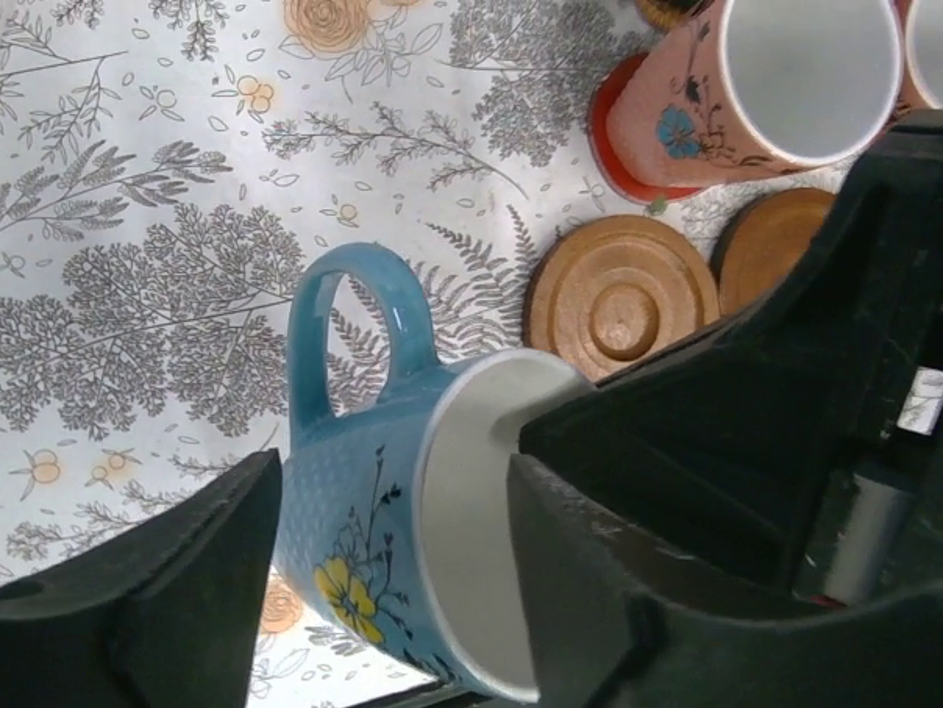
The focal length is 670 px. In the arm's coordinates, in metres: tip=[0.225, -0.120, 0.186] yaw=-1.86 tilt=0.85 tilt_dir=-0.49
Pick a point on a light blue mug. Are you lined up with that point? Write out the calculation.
Light blue mug: at (395, 547)
Going straight down, the gripper lands at: (391, 466)
Gap right in the picture ≈ 0.001 m
Gap up in the picture ≈ -0.017 m
Picture right, in the arm's axes = (cos(yaw), sin(yaw)) = (cos(-1.86), sin(-1.86)) = (-0.285, -0.958)
Picture up, in the arm's axes = (-sin(yaw), cos(yaw)) = (0.958, -0.285)
Move = gap right * picture right + gap up * picture up = 0.001 * (-0.285, -0.958) + (-0.017) * (0.958, -0.285) = (-0.017, 0.004) m
Goal = tip + move = (0.225, -0.120) + (-0.017, 0.004) = (0.208, -0.116) m
Length of the move = sqrt((-0.017)^2 + 0.004^2) = 0.017 m
Lined up (within 0.02 m)? 0.017 < 0.02, so yes
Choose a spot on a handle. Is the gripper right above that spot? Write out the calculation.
Handle: at (367, 261)
Going straight down, the gripper lands at: (391, 466)
Gap right in the picture ≈ -0.001 m
Gap up in the picture ≈ 0.048 m
Picture right, in the arm's axes = (cos(yaw), sin(yaw)) = (cos(-1.86), sin(-1.86)) = (-0.285, -0.958)
Picture up, in the arm's axes = (-sin(yaw), cos(yaw)) = (0.958, -0.285)
Move = gap right * picture right + gap up * picture up = -0.001 * (-0.285, -0.958) + 0.048 * (0.958, -0.285) = (0.046, -0.013) m
Goal = tip + move = (0.225, -0.120) + (0.046, -0.013) = (0.271, -0.133) m
Length of the move = sqrt(0.046^2 + (-0.013)^2) = 0.048 m
Lined up (within 0.02 m)? 0.048 >= 0.02, so no
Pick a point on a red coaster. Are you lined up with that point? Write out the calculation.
Red coaster: at (629, 188)
Going straight down, the gripper lands at: (391, 466)
Gap right in the picture ≈ 0.163 m
Gap up in the picture ≈ 0.109 m
Picture right, in the arm's axes = (cos(yaw), sin(yaw)) = (cos(-1.86), sin(-1.86)) = (-0.285, -0.958)
Picture up, in the arm's axes = (-sin(yaw), cos(yaw)) = (0.958, -0.285)
Move = gap right * picture right + gap up * picture up = 0.163 * (-0.285, -0.958) + 0.109 * (0.958, -0.285) = (0.058, -0.187) m
Goal = tip + move = (0.225, -0.120) + (0.058, -0.187) = (0.283, -0.307) m
Length of the move = sqrt(0.058^2 + (-0.187)^2) = 0.196 m
Lined up (within 0.02 m)? 0.196 >= 0.02, so no
